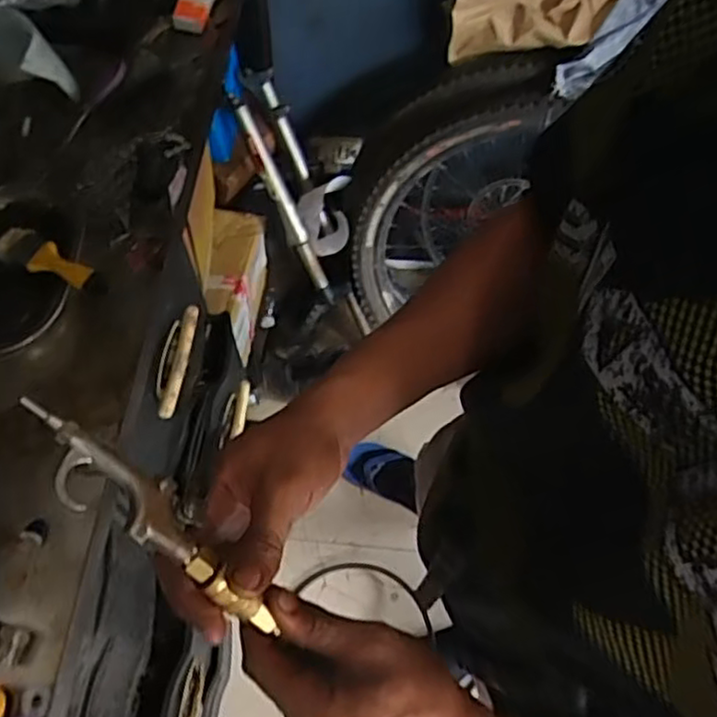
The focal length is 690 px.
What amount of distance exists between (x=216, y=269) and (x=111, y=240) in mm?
566

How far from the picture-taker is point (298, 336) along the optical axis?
161.8cm

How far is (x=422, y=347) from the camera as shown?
0.45 m

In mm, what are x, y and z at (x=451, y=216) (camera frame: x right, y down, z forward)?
(225, -348, 1669)

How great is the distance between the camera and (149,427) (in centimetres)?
81.2

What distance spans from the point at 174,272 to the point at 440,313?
55.2 cm

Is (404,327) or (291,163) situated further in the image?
(291,163)

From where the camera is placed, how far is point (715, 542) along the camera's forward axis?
0.27 meters

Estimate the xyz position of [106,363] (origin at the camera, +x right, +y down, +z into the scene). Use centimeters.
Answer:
(-24.2, 0.5, 65.3)

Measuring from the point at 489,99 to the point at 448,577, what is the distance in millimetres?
902

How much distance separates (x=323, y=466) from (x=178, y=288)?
1.956ft

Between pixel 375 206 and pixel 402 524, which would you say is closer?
pixel 375 206

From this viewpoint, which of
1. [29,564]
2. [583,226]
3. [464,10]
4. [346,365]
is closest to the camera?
[583,226]

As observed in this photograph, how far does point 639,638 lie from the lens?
334mm

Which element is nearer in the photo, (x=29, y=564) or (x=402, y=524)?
(x=29, y=564)

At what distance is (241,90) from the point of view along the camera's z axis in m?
1.27

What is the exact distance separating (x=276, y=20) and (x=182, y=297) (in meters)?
0.56

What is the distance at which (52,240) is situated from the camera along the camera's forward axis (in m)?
0.72

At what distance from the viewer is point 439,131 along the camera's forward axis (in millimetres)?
1181

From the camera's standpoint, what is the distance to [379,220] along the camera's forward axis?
1.33 metres

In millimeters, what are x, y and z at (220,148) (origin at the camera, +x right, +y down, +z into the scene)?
(-255, -388, 1246)

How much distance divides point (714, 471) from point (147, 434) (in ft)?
2.17

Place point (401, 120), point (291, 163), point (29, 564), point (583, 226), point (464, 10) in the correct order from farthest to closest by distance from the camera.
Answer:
1. point (291, 163)
2. point (401, 120)
3. point (464, 10)
4. point (29, 564)
5. point (583, 226)
